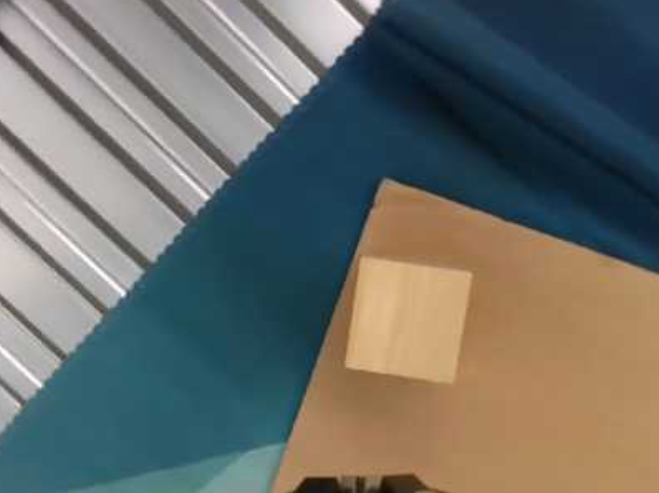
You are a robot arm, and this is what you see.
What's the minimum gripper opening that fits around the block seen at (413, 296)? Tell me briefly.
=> The real width of the block seen at (413, 296) is roughly 58 millimetres.
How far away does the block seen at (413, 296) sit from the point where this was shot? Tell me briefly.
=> In camera coordinates, the block seen at (413, 296) has a depth of 394 millimetres.
